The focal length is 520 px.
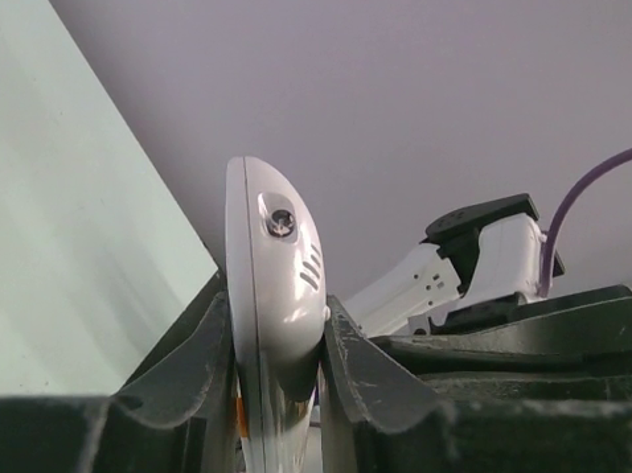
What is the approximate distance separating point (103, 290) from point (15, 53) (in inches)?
12.14

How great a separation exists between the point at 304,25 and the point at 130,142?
1.005ft

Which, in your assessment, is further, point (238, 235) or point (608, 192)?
point (608, 192)

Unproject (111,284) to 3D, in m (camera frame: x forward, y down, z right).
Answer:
(0.568, 0.054, -0.230)

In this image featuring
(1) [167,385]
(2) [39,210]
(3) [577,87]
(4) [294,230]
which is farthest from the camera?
(3) [577,87]

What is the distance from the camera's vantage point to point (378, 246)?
0.834 m

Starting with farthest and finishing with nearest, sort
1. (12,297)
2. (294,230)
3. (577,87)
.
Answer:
(577,87) > (12,297) > (294,230)

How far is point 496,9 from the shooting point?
0.700 meters

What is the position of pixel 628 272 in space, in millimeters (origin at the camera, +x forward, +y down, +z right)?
(791, 54, 466)

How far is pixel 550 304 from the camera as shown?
0.218 meters

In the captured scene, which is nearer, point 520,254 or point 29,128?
point 520,254

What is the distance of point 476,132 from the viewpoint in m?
0.755

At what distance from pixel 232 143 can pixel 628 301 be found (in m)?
0.677

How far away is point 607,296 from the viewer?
0.216m

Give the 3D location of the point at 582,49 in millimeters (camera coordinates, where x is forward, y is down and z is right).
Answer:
(701, -250, 355)

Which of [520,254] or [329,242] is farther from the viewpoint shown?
[329,242]

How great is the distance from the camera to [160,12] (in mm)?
763

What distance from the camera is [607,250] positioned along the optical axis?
78.5 centimetres

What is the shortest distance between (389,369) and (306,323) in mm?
18

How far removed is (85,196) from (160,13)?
0.338 meters

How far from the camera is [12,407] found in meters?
0.033

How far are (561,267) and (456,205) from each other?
26.7cm

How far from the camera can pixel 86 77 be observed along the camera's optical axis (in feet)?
2.341
